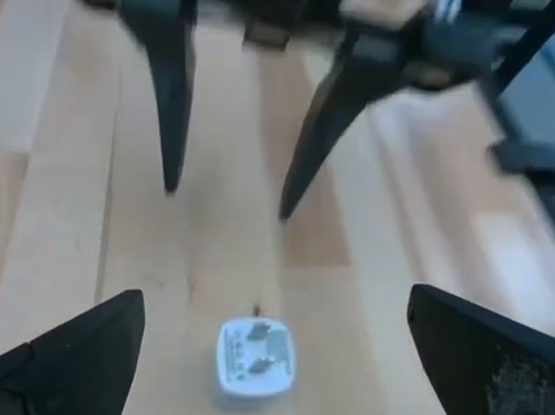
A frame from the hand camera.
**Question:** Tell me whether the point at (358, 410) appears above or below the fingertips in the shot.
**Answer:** below

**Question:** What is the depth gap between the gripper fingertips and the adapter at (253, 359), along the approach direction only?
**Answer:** 1.5 inches

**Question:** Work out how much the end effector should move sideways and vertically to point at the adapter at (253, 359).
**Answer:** left: 0.2 inches; down: 1.8 inches

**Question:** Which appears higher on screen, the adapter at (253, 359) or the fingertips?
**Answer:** the fingertips

